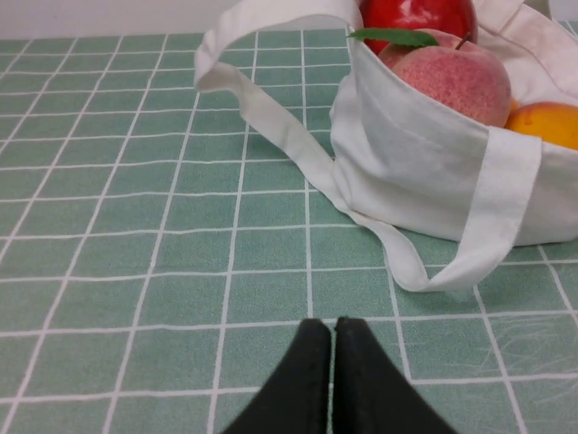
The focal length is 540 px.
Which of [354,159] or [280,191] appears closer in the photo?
[354,159]

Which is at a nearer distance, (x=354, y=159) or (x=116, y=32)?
(x=354, y=159)

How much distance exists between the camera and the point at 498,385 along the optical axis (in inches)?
10.12

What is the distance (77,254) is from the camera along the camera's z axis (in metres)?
0.339

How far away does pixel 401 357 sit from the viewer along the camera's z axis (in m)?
0.272

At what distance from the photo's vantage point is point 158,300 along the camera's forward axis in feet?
1.011

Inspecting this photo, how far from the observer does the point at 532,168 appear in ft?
0.771

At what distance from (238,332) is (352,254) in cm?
8.6

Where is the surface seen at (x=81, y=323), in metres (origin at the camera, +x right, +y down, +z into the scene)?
(-0.110, 0.057, 0.298)

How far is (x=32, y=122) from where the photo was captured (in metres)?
0.460

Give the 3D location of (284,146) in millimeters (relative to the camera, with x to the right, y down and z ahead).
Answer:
(-3, -51, 395)

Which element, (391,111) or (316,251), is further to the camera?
(316,251)

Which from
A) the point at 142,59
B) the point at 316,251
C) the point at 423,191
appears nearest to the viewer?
the point at 423,191

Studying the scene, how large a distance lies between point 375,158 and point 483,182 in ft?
0.234

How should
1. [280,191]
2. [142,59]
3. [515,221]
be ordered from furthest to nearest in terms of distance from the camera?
1. [142,59]
2. [280,191]
3. [515,221]

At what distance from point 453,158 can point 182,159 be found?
220mm

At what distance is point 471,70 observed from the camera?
259mm

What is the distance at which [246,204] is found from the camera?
369mm

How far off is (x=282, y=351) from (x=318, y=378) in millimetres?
194

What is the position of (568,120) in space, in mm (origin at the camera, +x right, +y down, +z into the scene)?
(149, -51, 284)

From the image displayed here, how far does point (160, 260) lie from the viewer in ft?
1.089

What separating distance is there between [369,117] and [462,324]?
0.122 metres

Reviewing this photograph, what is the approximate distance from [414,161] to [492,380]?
0.115m
